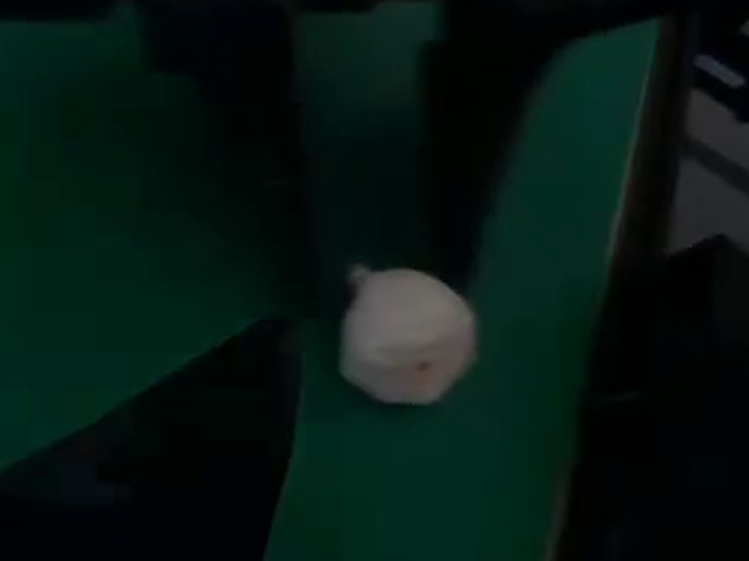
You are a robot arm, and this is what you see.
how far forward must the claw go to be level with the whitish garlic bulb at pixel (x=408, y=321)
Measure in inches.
2.5 in
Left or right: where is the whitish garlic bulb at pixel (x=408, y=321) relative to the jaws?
left
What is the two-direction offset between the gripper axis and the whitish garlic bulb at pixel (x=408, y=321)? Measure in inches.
left 0.5 in, down 1.1 in
